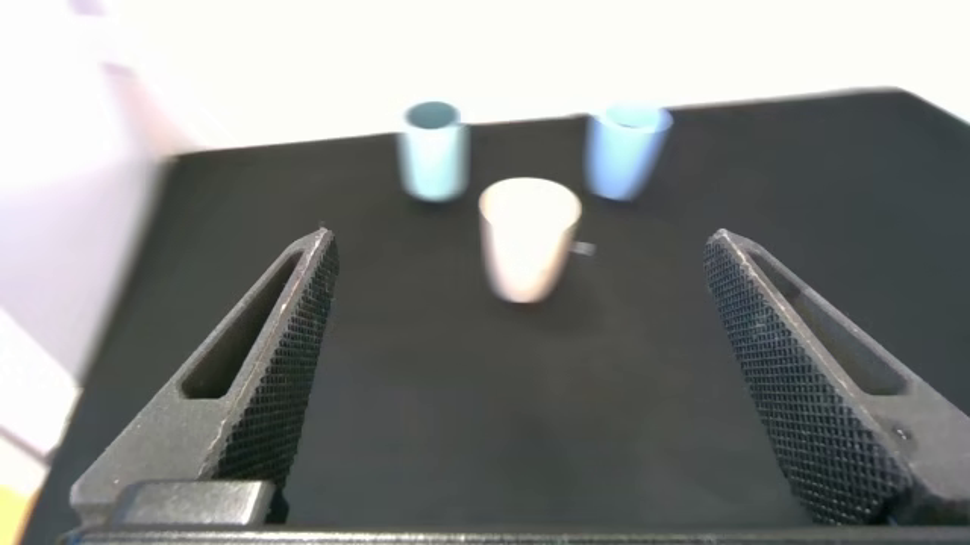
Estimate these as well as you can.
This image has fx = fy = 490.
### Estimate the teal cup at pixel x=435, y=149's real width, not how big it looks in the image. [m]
0.078 metres wide.

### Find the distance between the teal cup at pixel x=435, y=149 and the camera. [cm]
53.6 centimetres.

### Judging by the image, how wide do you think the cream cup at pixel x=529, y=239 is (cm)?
Looks like 8.1 centimetres.

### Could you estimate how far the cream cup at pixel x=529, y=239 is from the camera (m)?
I'd estimate 0.413 metres.

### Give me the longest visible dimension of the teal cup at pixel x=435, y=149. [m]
I'd say 0.116 metres.

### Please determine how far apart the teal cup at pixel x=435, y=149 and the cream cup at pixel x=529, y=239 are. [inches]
I get 7.3 inches.

